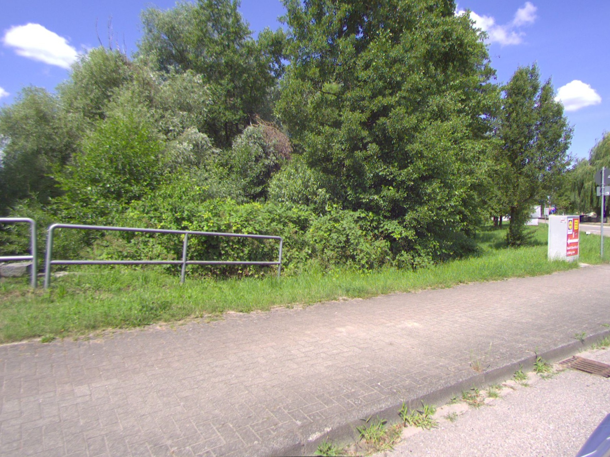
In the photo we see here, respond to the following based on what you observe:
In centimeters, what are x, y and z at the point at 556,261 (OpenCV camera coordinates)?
(720, 91, 1055)

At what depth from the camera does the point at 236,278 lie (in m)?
7.16

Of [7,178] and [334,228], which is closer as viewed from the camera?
[334,228]

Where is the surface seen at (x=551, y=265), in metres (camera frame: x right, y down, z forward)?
(6.55, 0.94, 9.80)

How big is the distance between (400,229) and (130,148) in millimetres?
9057

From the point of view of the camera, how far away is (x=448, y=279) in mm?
7670

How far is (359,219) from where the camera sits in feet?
39.0

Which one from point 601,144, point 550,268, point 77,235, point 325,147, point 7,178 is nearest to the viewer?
point 550,268

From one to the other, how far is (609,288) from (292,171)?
8636 mm

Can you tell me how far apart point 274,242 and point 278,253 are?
282 mm

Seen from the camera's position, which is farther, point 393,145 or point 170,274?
point 393,145

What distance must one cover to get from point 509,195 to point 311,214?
15.5 meters

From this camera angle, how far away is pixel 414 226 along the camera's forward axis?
11397 millimetres

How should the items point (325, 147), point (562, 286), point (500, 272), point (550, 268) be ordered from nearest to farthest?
point (562, 286), point (500, 272), point (550, 268), point (325, 147)

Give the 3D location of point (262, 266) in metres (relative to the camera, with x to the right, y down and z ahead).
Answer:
(-1.00, 0.87, 9.14)

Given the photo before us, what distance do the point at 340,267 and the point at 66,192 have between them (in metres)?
9.19

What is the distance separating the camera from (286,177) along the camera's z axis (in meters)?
12.2

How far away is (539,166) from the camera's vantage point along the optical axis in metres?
19.6

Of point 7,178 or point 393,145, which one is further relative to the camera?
point 7,178

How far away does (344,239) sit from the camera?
390 inches

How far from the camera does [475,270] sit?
8.49 meters

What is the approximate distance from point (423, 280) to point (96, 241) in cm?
750

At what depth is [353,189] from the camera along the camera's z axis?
11715mm
